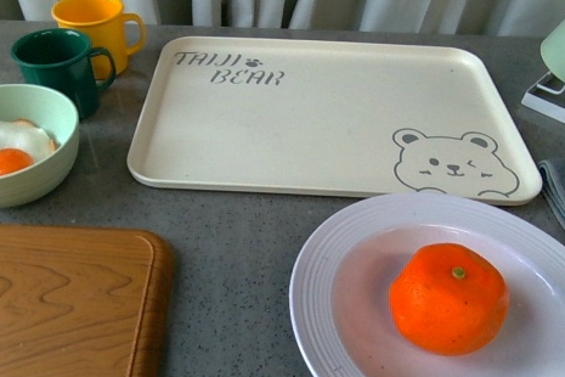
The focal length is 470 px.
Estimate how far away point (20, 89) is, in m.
0.455
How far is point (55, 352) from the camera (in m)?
0.312
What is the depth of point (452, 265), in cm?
30.9
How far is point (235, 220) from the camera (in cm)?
41.0
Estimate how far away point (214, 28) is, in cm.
64.2
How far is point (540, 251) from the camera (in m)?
0.354
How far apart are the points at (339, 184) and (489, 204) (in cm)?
13.1
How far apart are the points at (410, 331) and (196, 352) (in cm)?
14.6
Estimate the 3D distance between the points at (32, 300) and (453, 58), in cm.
58.5
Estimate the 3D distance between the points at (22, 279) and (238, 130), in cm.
23.9
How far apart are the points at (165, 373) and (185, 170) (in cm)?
20.8
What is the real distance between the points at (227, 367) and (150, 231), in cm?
13.8
